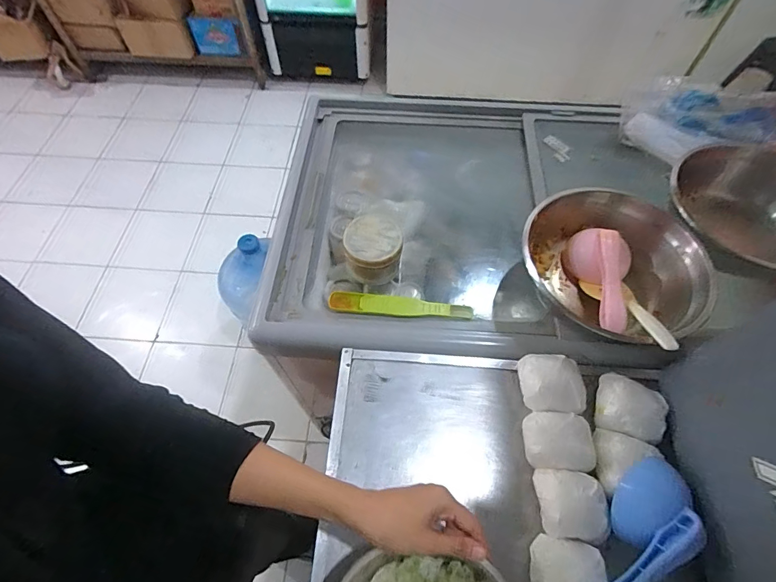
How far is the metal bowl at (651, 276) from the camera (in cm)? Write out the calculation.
Opposite edges: (524, 265), (712, 265)
Physical size ≈ 27.6 cm
Size in pixels = 712 − 524 = 188 px
Focal length ≈ 400 px
Distance from the camera = focal length × physical size / size in pixels = 400 × 27.6 / 188 = 58.7 cm
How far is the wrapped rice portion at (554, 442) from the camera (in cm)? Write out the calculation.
Opposite edges: (523, 442), (593, 442)
Physical size ≈ 8.7 cm
Size in pixels = 593 − 523 = 70 px
Distance from the camera = focal length × physical size / size in pixels = 400 × 8.7 / 70 = 49.7 cm
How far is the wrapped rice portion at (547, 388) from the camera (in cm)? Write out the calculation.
Opposite edges: (519, 384), (584, 384)
Physical size ≈ 8.5 cm
Size in pixels = 584 − 519 = 65 px
Distance from the camera = focal length × physical size / size in pixels = 400 × 8.5 / 65 = 52.3 cm
